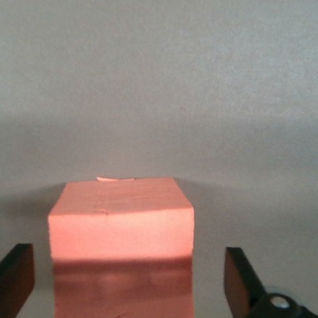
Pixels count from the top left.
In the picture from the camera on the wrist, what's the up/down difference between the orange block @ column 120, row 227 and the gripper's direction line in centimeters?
2.9 cm up
